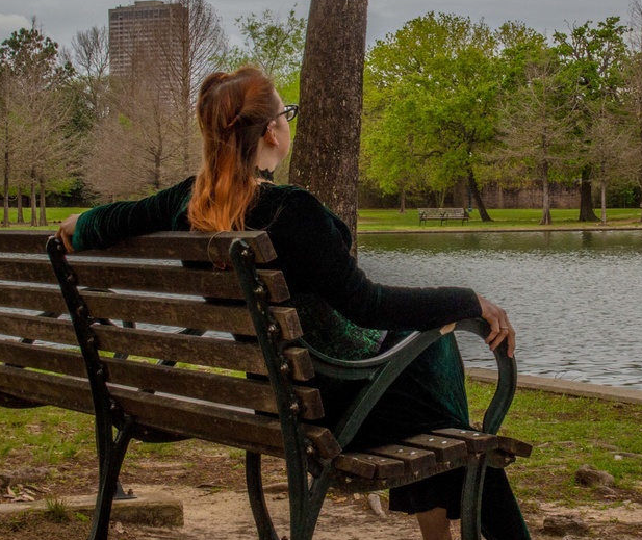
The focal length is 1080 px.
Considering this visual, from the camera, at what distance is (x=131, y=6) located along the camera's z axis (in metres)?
58.9

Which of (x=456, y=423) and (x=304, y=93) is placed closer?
(x=456, y=423)

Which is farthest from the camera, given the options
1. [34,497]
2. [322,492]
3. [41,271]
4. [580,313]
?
[580,313]

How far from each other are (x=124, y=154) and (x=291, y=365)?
44554 mm

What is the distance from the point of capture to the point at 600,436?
613cm

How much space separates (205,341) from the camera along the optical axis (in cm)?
281

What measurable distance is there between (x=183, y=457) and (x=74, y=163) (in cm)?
6139

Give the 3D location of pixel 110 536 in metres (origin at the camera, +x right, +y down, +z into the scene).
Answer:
(-0.69, 0.87, 3.55)

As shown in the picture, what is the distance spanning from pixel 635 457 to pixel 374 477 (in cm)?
336

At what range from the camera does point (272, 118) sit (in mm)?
2984

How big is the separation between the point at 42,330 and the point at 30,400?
1.25 ft

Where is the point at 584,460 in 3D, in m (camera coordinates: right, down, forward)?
(1.33, 0.96, 5.50)

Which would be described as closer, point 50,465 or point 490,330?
point 490,330

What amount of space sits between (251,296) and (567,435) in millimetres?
3971

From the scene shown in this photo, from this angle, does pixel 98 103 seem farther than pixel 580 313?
Yes

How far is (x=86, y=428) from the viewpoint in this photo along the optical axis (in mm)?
6026

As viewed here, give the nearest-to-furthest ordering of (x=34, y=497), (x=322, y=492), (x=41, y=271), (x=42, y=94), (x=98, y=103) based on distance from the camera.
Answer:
(x=322, y=492), (x=41, y=271), (x=34, y=497), (x=42, y=94), (x=98, y=103)

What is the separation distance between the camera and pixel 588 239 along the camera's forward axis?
37.9m

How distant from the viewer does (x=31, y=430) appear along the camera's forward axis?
5887 mm

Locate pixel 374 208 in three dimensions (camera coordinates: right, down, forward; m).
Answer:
(3.71, -4.30, 75.46)

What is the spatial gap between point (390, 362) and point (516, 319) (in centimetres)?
1100

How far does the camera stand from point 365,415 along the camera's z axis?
2756 mm

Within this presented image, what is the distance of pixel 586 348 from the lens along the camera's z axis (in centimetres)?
1091
